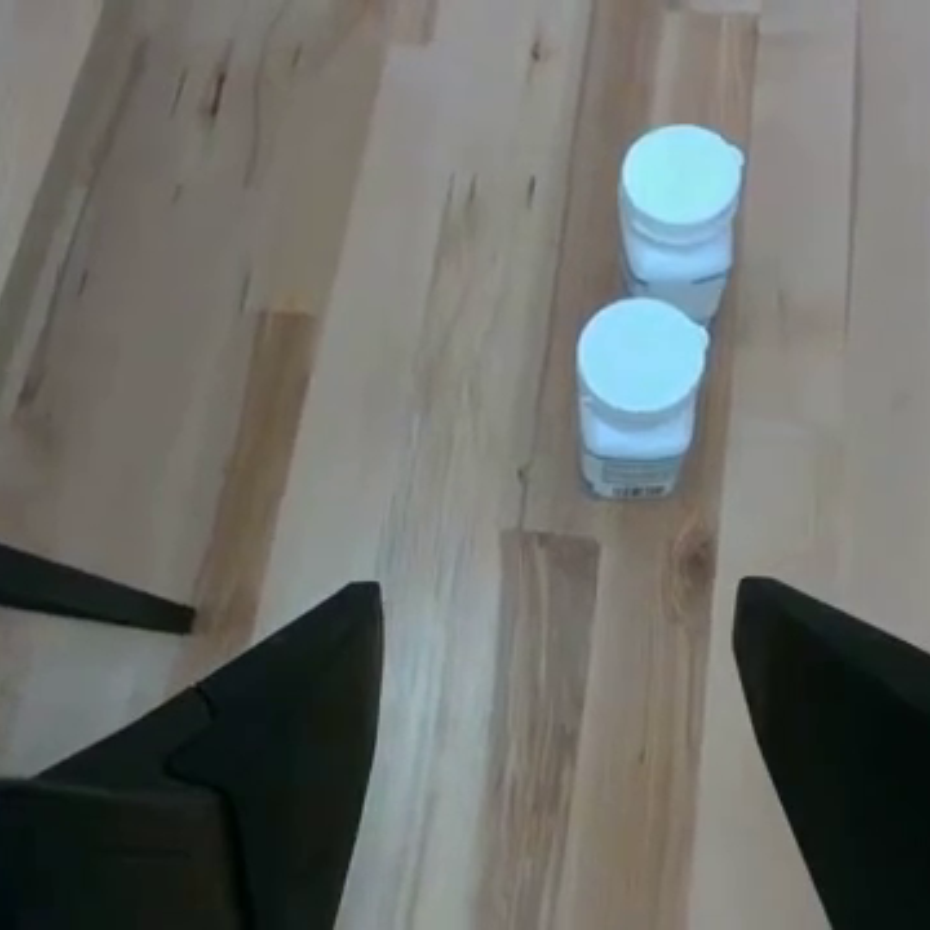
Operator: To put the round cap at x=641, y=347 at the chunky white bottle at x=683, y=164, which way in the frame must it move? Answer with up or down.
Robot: Up.
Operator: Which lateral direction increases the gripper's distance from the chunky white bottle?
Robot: Left.
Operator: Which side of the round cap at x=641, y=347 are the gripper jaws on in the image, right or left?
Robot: Left.
